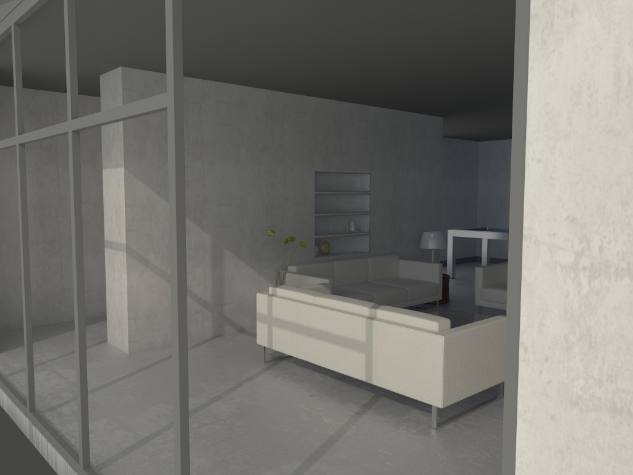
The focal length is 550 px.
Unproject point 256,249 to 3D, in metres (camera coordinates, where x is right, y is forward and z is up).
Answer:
(-0.63, 5.74, -0.13)

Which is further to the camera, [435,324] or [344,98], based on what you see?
[344,98]

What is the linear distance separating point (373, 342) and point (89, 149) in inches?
165

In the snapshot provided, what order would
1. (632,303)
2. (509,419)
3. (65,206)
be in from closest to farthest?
(632,303) < (509,419) < (65,206)

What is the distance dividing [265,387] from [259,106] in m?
2.95

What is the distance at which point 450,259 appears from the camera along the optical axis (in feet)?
30.2

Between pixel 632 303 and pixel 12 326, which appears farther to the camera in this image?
pixel 12 326

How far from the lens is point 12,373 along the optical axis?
4.33 metres

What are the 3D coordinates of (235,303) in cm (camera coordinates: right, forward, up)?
(-83, 561, -67)

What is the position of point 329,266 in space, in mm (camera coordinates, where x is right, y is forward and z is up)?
(149, 6135, -322)

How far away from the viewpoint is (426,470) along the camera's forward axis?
9.27 ft

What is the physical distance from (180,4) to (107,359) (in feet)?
12.0

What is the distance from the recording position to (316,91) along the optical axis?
229 inches

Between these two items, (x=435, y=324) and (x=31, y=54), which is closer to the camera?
(x=435, y=324)

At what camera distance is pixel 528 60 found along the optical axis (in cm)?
91

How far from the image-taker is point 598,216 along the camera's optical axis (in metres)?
0.84

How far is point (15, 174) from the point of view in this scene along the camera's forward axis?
18.5 ft

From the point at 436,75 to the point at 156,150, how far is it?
263 cm

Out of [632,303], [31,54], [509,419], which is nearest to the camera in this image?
[632,303]

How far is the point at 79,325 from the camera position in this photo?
8.79 ft

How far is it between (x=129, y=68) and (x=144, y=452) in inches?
127

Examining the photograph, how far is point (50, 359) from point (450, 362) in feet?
11.2

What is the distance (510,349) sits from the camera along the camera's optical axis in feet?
3.17
